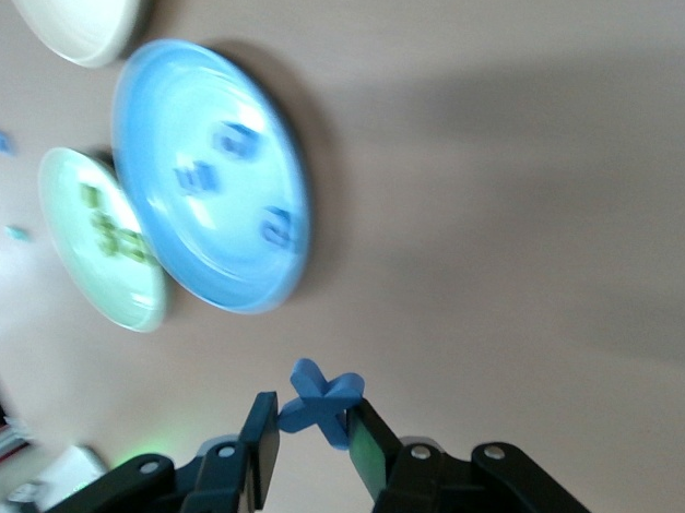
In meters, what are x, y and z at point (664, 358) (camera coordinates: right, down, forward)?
(0.158, 0.050, 0.204)

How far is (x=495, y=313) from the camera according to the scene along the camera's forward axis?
245 millimetres

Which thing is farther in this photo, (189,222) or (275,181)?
(189,222)

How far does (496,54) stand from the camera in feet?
0.633

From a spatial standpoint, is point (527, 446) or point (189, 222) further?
point (189, 222)

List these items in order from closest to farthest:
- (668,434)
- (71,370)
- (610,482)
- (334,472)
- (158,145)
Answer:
(668,434) < (610,482) < (158,145) < (334,472) < (71,370)

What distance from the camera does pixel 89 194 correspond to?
429 mm

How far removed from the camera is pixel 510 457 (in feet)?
0.347

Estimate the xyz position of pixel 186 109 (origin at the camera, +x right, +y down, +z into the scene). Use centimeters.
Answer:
(-11.1, -10.5, 30.1)

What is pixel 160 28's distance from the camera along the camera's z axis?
297 mm

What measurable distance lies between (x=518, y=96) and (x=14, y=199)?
2.044 feet

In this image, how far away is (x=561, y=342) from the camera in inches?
9.04

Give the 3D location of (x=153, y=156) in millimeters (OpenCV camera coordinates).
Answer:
(-150, -80, 336)

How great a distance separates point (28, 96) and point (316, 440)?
44.6cm

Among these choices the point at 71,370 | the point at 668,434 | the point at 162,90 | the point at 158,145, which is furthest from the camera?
the point at 71,370

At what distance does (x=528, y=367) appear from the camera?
246 mm

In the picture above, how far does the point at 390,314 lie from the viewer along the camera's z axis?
28.7 cm

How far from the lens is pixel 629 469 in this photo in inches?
9.28

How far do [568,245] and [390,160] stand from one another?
104 millimetres

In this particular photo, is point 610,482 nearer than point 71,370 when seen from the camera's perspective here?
Yes

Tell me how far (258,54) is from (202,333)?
277mm

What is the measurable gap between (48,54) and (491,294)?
43.0 cm

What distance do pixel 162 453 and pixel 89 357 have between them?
0.581 feet
